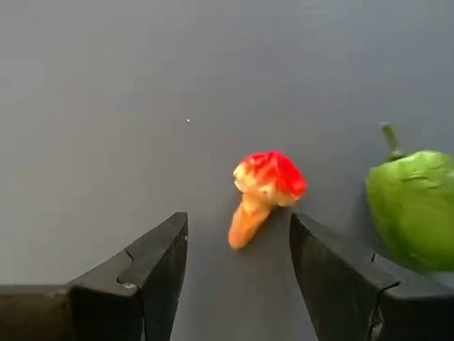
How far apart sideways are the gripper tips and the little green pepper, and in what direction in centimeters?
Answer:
5.3 cm right
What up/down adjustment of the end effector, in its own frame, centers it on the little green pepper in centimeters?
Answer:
2.0 cm up
